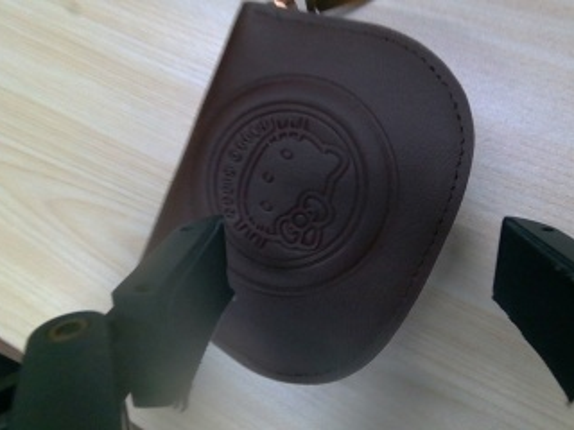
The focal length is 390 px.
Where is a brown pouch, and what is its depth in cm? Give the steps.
Position in the image: (323, 189)
Edges: (248, 366), (381, 27)
Size in pixels = √((381 − 248)² + (366 − 27)²) = 364 px
Real size ≈ 10.7 cm
Depth = focal length × real size / size in pixels = 390 × 10.7 / 364 = 11.5 cm
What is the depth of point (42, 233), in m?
0.169
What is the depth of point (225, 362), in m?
0.154
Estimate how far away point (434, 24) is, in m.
0.126
